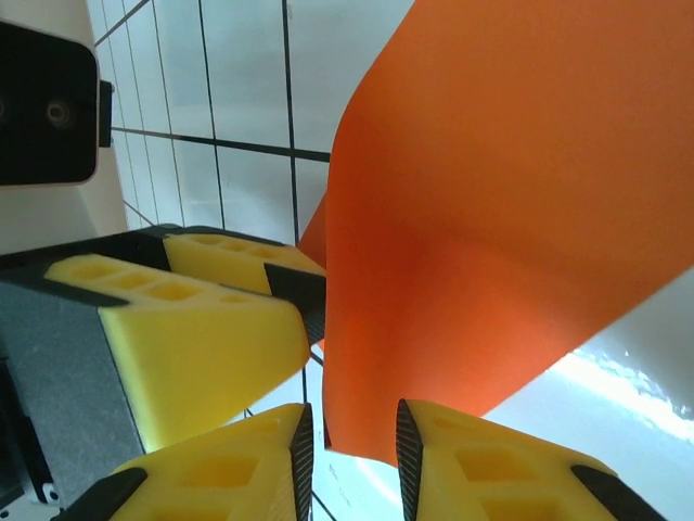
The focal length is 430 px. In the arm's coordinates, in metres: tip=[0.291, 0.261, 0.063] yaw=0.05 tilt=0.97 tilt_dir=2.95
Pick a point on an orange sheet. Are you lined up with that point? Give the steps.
Orange sheet: at (512, 179)
Going straight down, the gripper lands at: (502, 356)
Error right in the picture ≈ 0.000 m
Error up in the picture ≈ 0.049 m
Picture right, in the arm's axes = (cos(yaw), sin(yaw)) = (cos(0.05), sin(0.05)) = (0.999, 0.050)
Picture up, in the arm's axes = (-sin(yaw), cos(yaw)) = (-0.050, 0.999)
Move = error right × picture right + error up × picture up = 0.000 × (0.999, 0.050) + 0.049 × (-0.050, 0.999) = (-0.002, 0.049) m
Goal = tip + move = (0.291, 0.261) + (-0.002, 0.049) = (0.289, 0.310) m
Length of the move = √((-0.002)² + 0.049²) = 0.049 m
Lined up (within 0.02 m)? 0.049 ≥ 0.02, so no
